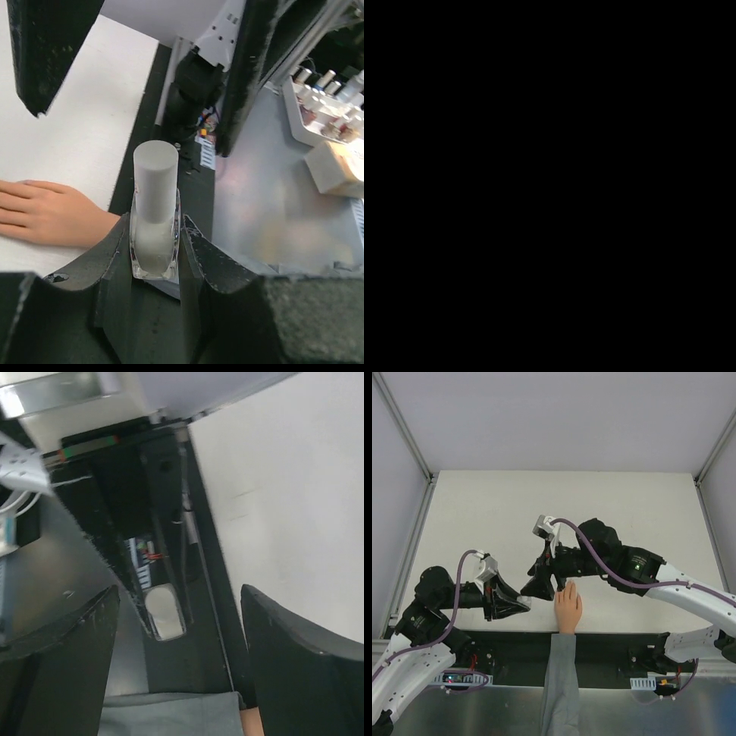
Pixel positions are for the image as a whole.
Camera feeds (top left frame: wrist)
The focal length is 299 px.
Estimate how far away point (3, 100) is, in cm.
47.0
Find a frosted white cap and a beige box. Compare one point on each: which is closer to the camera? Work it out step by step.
Frosted white cap: at (155, 174), depth ≈ 10.1 cm
Beige box: at (348, 168), depth ≈ 57.3 cm
Compare the depths: 10.1 < 57.3
Closer to the camera: frosted white cap
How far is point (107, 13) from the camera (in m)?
0.735
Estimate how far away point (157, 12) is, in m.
0.723
